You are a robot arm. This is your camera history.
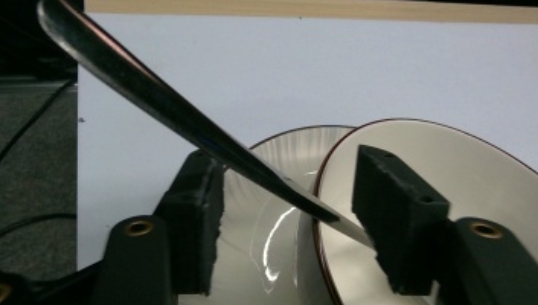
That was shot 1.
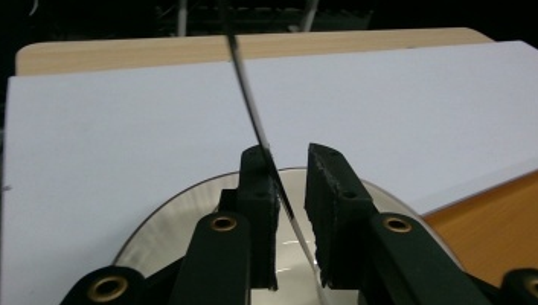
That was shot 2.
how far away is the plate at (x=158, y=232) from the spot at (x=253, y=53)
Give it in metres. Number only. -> 0.300
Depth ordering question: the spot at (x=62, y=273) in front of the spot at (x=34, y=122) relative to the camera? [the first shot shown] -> Yes.
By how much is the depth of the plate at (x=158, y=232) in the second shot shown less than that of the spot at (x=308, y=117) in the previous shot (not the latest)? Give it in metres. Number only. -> 0.076
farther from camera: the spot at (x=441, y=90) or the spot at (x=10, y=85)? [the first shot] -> spot at (x=10, y=85)
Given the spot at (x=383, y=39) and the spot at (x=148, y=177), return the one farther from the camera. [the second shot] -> spot at (x=383, y=39)
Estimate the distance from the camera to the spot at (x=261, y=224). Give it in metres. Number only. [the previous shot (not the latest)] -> 0.165
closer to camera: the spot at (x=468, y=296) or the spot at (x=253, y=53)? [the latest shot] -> spot at (x=468, y=296)
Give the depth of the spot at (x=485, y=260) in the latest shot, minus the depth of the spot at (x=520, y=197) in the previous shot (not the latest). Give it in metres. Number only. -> 0.105
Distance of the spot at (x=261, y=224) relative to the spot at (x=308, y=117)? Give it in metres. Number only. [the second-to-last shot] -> 0.111
